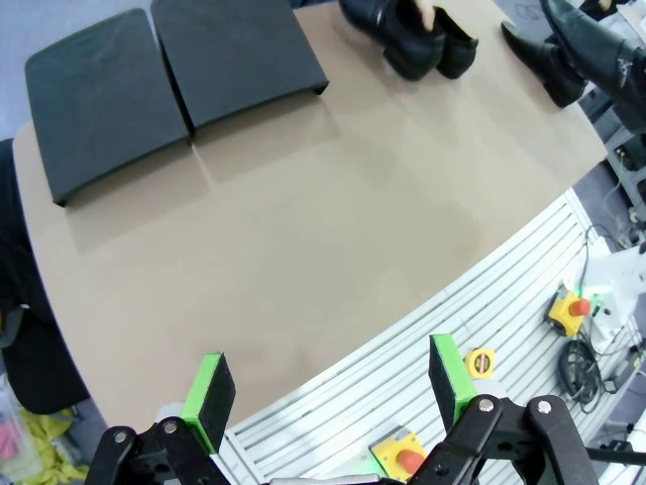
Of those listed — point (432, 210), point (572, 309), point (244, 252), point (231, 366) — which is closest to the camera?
point (231, 366)

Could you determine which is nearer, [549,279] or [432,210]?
[432,210]

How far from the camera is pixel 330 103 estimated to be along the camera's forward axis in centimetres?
58.3

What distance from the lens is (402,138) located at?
1.947ft

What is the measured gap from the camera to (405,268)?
1.760 feet

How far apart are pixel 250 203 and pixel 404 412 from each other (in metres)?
0.457

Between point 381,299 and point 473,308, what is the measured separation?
0.957 ft

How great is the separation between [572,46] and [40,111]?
814 mm

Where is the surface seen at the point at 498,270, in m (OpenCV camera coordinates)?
(0.377, 0.046, 0.731)

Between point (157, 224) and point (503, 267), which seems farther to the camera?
point (503, 267)

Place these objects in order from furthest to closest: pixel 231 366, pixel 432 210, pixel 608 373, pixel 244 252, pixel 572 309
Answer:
pixel 608 373, pixel 572 309, pixel 432 210, pixel 244 252, pixel 231 366

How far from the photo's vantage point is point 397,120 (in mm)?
601

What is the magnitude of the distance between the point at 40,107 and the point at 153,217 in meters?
0.247

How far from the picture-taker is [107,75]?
1.367 feet

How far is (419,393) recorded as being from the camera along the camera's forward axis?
636 mm

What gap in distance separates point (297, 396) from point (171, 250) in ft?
1.067

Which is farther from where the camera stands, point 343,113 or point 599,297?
point 599,297

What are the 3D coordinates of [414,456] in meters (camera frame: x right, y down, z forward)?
(0.148, 0.337, 0.520)

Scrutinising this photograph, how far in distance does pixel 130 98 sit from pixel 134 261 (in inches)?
8.91

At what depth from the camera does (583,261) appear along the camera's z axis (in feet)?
2.570

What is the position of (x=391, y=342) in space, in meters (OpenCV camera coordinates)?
(0.124, 0.171, 0.651)

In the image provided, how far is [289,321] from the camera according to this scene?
19.06 inches

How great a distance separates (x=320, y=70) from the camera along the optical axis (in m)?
0.509
